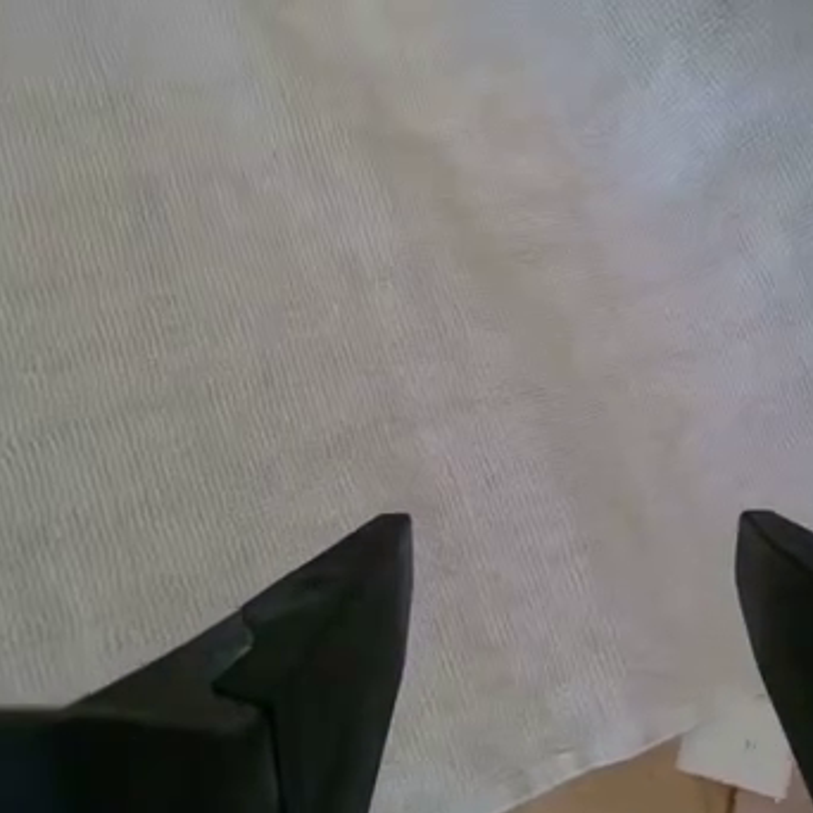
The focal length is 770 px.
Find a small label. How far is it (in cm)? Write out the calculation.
Position in the image: (728, 754)
Edge pixels: (728, 783), (755, 694)
Span in pixels = sqrt((755 - 728)^2 + (783 - 694)^2) = 93 px
Physical span ≈ 2.6 cm
Distance = focal length * physical span / span in pixels = 770 * 2.6 / 93 = 21.5 cm
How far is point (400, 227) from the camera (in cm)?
22.0
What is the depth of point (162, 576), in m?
0.182
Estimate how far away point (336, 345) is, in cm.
20.7
